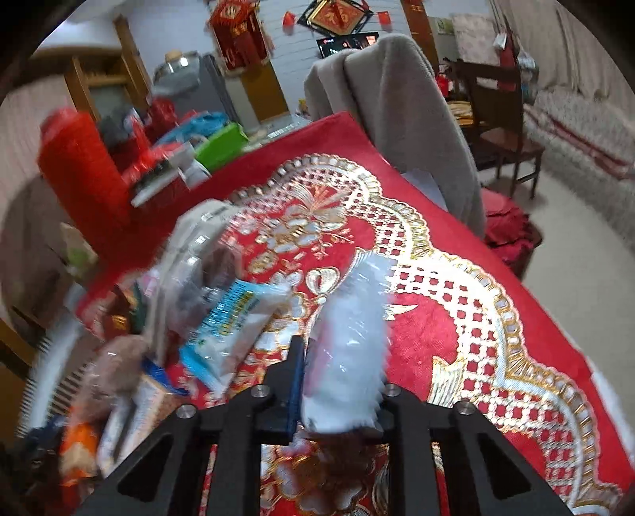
Q1. Not the pixel distance, the real one: how far is point (470,370) from point (481,119)?
A1. In the real scene, point (470,370) and point (481,119) are separated by 167.6 centimeters, point to point.

Q2. What distance separates the white sachet at (349,349) from point (180,211)?
A2. Between the white sachet at (349,349) and point (180,211), the distance is 28.2 centimeters.

Q3. Given the white sachet at (349,349) and point (470,370), return the one closer to the camera.
A3. The nearer to the camera, of the white sachet at (349,349) and point (470,370), is the white sachet at (349,349).

Q4. At what distance from the camera does point (200,393) appear?
A4. The distance from the camera to point (200,393) is 14.2 centimeters.

